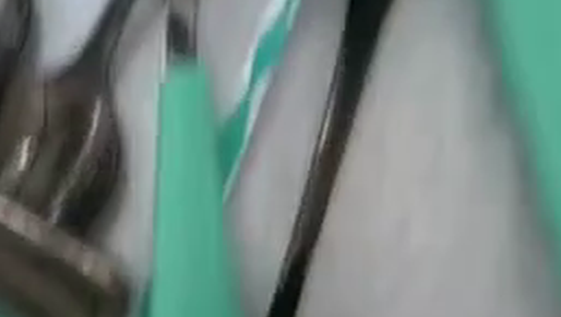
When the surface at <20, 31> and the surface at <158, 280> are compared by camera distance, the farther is the surface at <20, 31>.
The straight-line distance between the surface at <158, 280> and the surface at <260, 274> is 2.4 cm.
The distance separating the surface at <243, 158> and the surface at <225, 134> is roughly 0.6 cm.
